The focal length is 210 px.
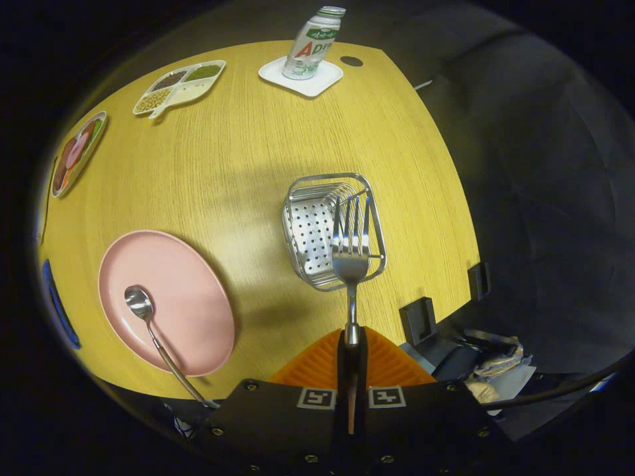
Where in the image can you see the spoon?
(141,304)

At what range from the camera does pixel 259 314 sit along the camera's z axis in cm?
24.7

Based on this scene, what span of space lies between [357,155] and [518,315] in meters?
1.014

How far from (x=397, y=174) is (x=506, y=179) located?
486mm

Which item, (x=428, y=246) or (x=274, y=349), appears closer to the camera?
(x=274, y=349)

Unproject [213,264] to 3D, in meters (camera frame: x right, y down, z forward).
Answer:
(-0.131, 0.036, 0.242)

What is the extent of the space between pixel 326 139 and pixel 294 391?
33.4 cm

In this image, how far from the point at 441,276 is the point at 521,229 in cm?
49.8

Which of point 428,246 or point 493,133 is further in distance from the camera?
point 493,133

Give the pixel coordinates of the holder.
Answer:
(332, 229)

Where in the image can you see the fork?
(351,251)

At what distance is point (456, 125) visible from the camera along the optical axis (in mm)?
511

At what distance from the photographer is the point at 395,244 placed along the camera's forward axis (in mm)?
300

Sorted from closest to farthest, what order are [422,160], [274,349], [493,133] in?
1. [274,349]
2. [422,160]
3. [493,133]

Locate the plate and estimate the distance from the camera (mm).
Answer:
[192,291], 221 mm

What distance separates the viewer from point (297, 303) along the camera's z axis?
0.260 metres

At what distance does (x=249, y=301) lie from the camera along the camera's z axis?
0.808ft

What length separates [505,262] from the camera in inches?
22.58

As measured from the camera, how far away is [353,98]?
12.30 inches

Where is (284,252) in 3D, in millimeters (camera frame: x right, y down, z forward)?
(-42, 20, 264)

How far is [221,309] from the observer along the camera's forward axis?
222 mm
